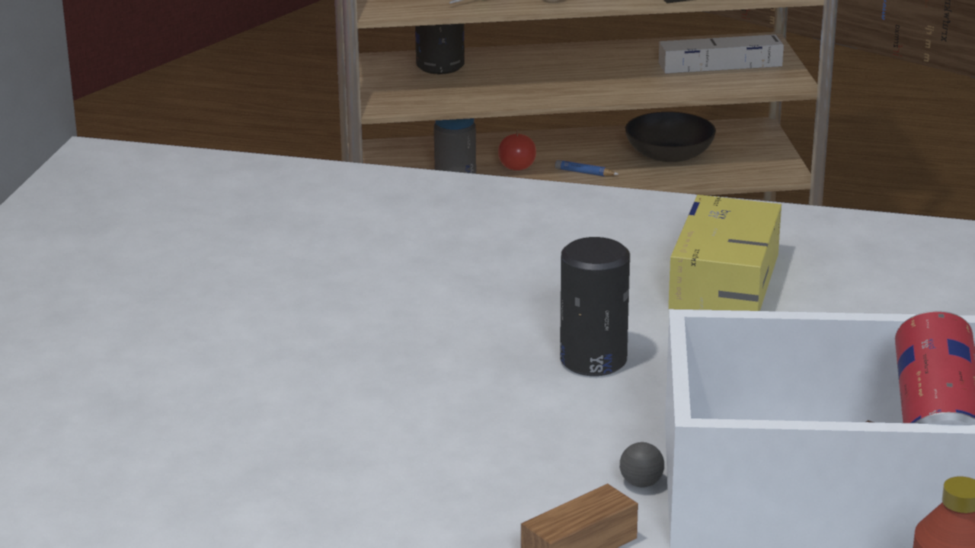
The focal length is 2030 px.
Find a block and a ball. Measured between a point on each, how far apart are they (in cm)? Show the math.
Block: pixel (585, 522), depth ≈ 167.1 cm
Ball: pixel (641, 464), depth ≈ 176.1 cm
Gap in the image plane ≈ 6.6 cm
Depth gap = 176.1 − 167.1 = 9.0 cm
Total distance = √(gap in the image plane² + depth gap²) = √(6.6² + 9.0²) = 11.2 cm
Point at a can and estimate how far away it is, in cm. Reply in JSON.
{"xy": [936, 369], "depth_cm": 167.7}
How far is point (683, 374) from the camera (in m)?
1.72
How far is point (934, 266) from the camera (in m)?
2.16
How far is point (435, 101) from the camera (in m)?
3.01
